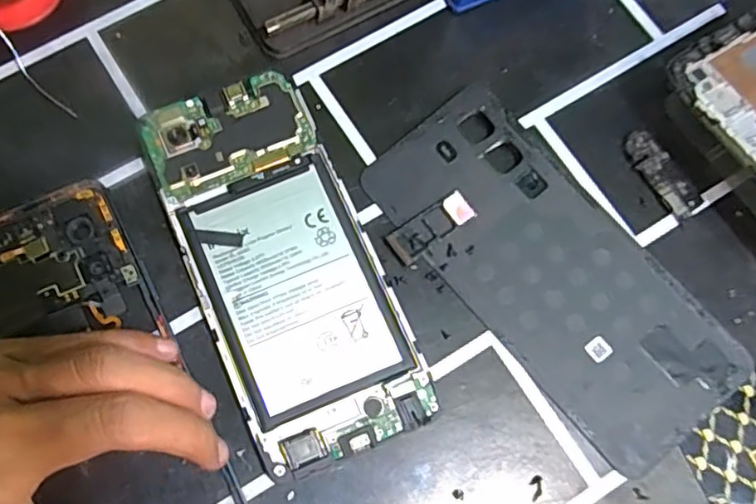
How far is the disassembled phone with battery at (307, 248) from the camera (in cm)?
25.4
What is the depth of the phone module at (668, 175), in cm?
27.1
